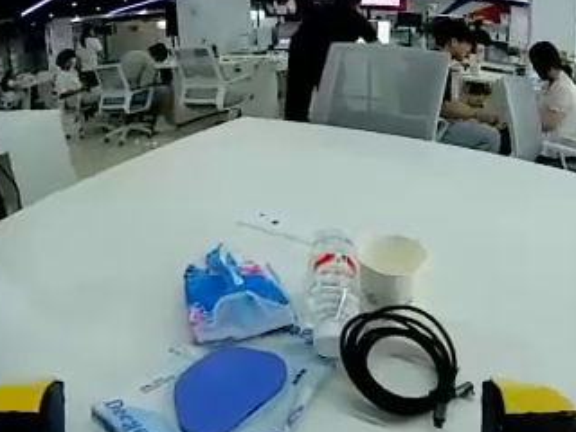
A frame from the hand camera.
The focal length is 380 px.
**Question:** If you stretched a string from point column 314, row 422 straight to point column 330, row 312, how long would it be?
**Answer:** roughly 11.2 cm

**Question:** Assess if point column 314, row 422 is at a larger distance from the camera than point column 285, row 252. Write 1 for yes and 0 for no.
**Answer:** 0

**Question:** Estimate the distance between the camera and point column 351, row 231.
**Answer:** 57.9 cm from the camera.

**Question:** Which of point column 108, row 15 or point column 346, row 71 is the shorter distance from the camera?
**Answer:** I'd say point column 346, row 71.

**Question:** Work out how far point column 141, row 191 is from the camera's viewpoint.
**Answer:** 74.5 cm from the camera.

**Question:** how far apart point column 346, row 71 and point column 108, row 15
**Answer:** 545.0 cm

